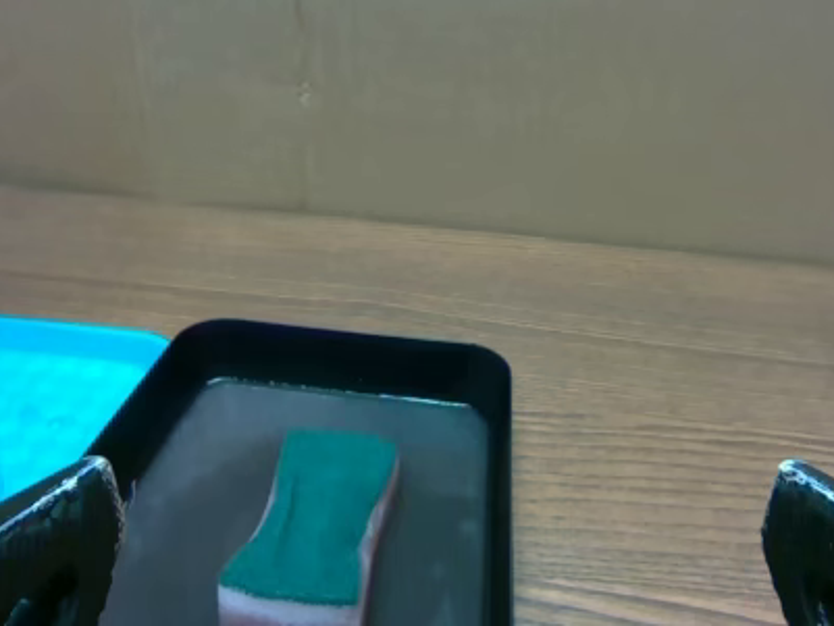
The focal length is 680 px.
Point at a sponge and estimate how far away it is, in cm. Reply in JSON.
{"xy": [294, 581], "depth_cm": 25.1}
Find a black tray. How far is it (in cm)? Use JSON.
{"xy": [244, 377], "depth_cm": 39.9}
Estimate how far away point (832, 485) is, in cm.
8.2
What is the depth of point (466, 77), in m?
0.565
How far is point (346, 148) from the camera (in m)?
0.605
